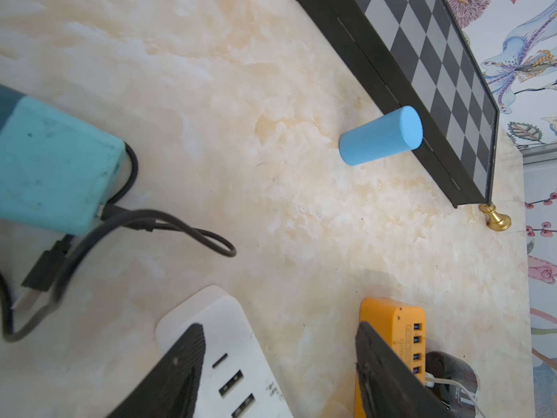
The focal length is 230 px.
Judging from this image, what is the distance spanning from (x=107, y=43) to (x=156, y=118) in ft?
0.134

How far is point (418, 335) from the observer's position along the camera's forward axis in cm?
19.7

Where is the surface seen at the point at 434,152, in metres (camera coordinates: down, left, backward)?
(-0.059, -0.175, -0.259)

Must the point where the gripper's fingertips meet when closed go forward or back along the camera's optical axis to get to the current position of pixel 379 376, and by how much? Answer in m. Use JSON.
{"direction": "back", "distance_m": 0.021}

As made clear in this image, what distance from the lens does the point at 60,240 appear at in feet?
0.344

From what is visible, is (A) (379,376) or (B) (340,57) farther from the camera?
(B) (340,57)

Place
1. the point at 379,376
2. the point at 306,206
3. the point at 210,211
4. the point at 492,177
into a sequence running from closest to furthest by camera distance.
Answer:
the point at 379,376
the point at 210,211
the point at 306,206
the point at 492,177

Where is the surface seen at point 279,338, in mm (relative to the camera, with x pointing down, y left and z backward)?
(82, 0, -161)

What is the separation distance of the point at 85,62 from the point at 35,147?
0.194 feet

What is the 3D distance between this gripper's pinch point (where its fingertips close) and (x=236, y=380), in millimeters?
44

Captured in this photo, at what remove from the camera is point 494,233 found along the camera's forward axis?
0.398m

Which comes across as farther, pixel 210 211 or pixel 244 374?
pixel 210 211

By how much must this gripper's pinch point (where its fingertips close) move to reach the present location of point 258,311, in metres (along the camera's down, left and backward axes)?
(0.014, 0.014, -0.058)

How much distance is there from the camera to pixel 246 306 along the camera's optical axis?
0.150 metres

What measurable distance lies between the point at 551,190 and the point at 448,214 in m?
0.476

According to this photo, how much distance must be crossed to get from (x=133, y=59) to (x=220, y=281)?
126 mm

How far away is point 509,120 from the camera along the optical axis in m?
0.500

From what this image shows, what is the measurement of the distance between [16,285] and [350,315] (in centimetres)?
20.3

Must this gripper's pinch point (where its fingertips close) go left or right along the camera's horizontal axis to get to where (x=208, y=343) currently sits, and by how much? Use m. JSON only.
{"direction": "left", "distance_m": 0.035}

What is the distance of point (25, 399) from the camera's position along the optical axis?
9.8 centimetres

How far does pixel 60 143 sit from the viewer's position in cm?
8.7

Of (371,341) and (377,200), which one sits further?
(377,200)

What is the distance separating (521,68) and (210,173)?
0.555 meters

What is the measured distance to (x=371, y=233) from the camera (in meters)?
0.222

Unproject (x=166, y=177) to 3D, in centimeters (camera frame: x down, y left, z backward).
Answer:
(-1.6, 6.2, -13.2)

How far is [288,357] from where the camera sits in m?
0.164

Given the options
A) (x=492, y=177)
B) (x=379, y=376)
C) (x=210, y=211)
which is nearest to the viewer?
(x=379, y=376)
